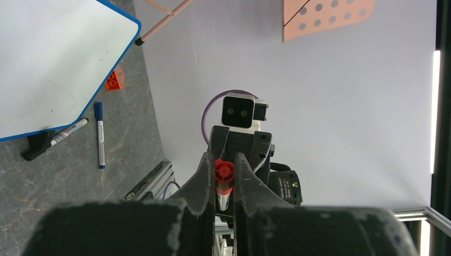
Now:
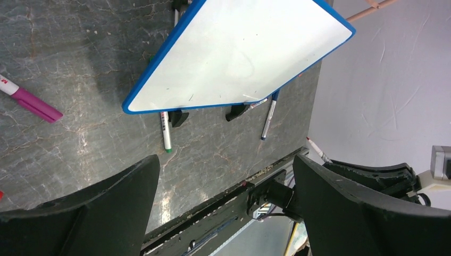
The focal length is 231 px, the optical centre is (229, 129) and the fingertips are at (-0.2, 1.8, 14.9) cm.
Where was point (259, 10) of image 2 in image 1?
out of view
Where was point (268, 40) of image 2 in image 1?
out of view
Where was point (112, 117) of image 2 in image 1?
out of view
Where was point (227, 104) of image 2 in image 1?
[16, 137]
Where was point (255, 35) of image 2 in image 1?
out of view
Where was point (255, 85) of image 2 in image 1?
[44, 102]
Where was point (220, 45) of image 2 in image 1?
out of view
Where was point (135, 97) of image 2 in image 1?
out of view
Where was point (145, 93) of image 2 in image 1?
out of view
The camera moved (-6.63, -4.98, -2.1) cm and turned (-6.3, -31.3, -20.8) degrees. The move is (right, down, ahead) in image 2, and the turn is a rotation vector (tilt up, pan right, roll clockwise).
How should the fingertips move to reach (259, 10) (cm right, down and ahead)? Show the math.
Same point in image 1: out of view, so can't triangulate
Estimated depth ≈ 19.6 cm
Right of the camera = (x - centre x) * depth / focal length = (259 - 229) * 19.6 / 231 = 2.5 cm
Down from the camera = (y - centre y) * depth / focal length = (10 - 129) * 19.6 / 231 = -10.1 cm
Offset = (right, down, depth) - fingertips = (2.5, -10.1, 19.6) - (-0.2, 1.8, 14.9) = (2.7, -11.9, 4.7) cm
Between the fingers? no
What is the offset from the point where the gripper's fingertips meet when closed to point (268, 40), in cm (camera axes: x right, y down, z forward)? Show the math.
Same point in image 1: out of view, so can't triangulate
Estimated depth ≈ 25.2 cm
Right of the camera = (x - centre x) * depth / focal length = (268 - 229) * 25.2 / 231 = 4.3 cm
Down from the camera = (y - centre y) * depth / focal length = (40 - 129) * 25.2 / 231 = -9.7 cm
Offset = (right, down, depth) - fingertips = (4.3, -9.7, 25.2) - (-0.2, 1.8, 14.9) = (4.5, -11.5, 10.3) cm
Between the fingers? no
